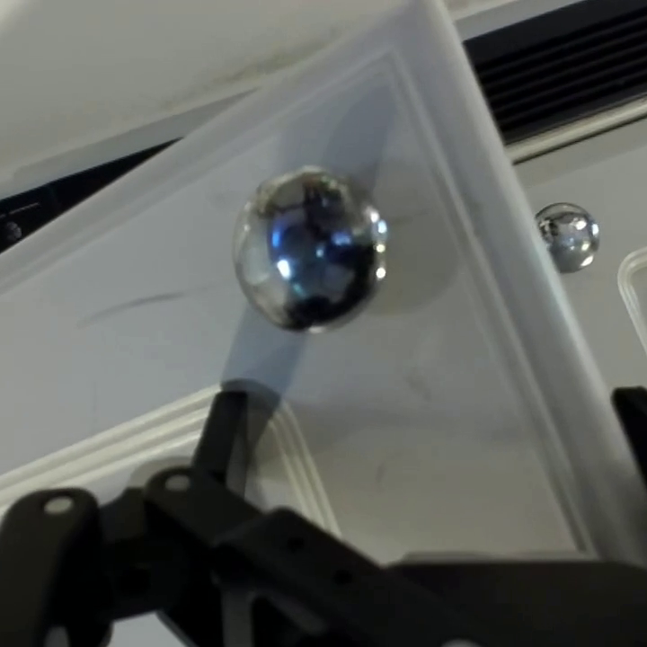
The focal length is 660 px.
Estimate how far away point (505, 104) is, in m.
0.296
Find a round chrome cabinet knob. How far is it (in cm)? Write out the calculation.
Location: (567, 226)
Endpoints: (557, 203), (586, 266)
Span in pixels = sqrt((586 - 557)**2 + (266 - 203)**2) = 69 px
Physical span ~ 3.1 cm
Distance from the camera = focal length * physical span / span in pixels = 660 * 3.1 / 69 = 29.7 cm
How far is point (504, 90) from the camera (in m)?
0.296
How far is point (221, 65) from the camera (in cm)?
27.1
